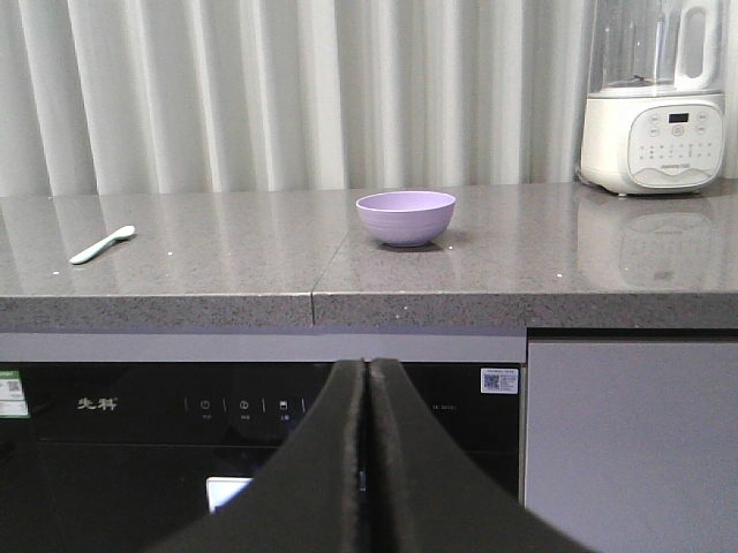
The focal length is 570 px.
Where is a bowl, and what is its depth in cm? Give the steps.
Location: (404, 218)
Edge pixels: (360, 218), (450, 218)
Span in the image = 450 - 360 = 90 px
True span ≈ 11.6 cm
Distance from the camera = focal length * true span / span in the image = 570 * 11.6 / 90 = 73.5 cm
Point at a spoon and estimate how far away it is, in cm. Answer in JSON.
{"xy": [123, 233], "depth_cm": 87.0}
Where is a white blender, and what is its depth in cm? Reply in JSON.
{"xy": [654, 126], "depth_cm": 91.5}
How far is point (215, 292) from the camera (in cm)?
62.9
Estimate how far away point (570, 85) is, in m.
1.12
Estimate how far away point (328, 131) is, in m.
1.20
